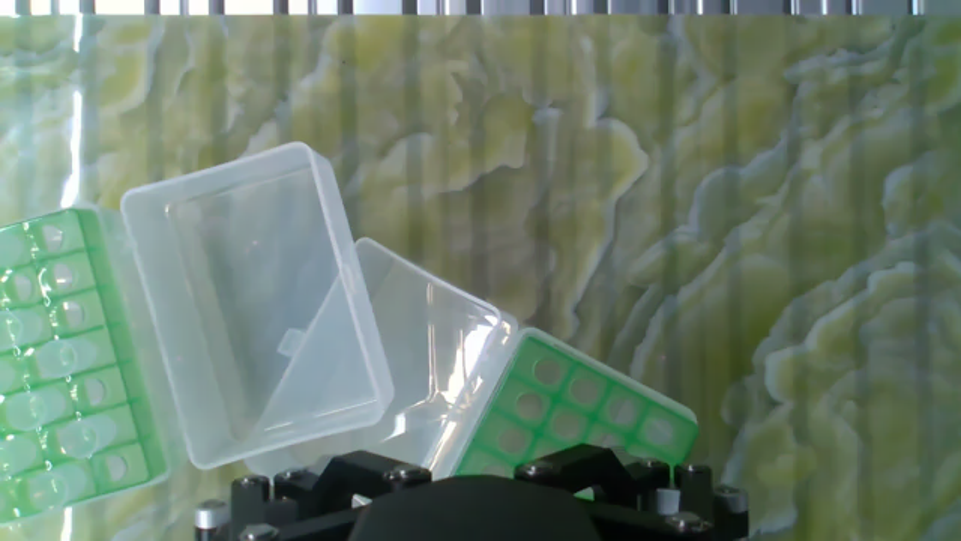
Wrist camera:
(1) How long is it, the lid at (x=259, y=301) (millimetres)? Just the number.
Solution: 135
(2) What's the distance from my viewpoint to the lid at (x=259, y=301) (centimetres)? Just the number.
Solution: 42.2
